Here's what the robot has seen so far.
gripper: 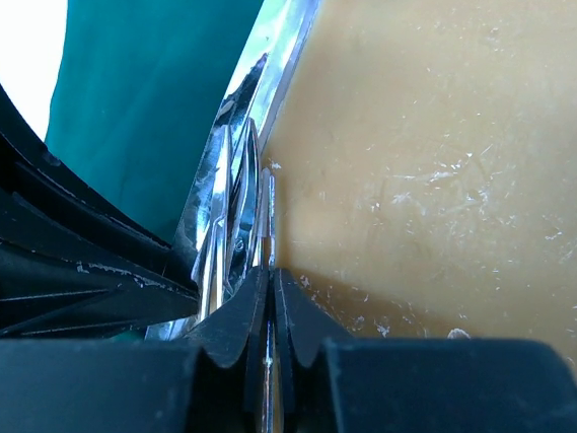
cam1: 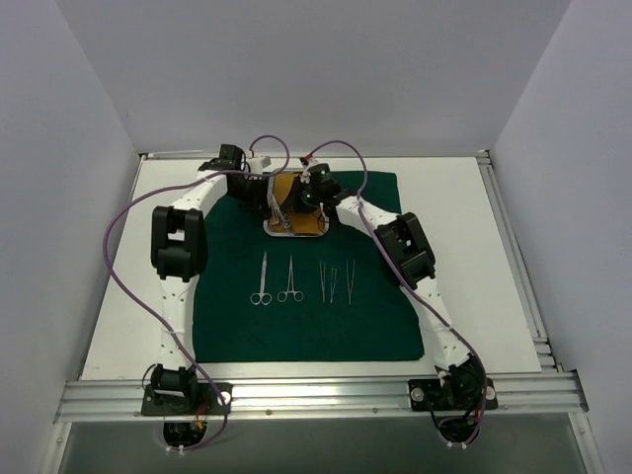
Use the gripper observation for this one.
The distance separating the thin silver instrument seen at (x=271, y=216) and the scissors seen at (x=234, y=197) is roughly 0.6 inches.
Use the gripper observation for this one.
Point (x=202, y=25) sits 7.2 inches from the camera.
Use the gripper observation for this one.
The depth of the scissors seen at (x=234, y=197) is 5.8 inches.
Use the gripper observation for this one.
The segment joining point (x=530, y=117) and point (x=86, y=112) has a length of 9.5 inches.
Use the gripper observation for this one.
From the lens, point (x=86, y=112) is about 9.8 inches away.
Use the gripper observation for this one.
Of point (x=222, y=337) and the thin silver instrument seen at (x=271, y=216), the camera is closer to point (x=222, y=337).
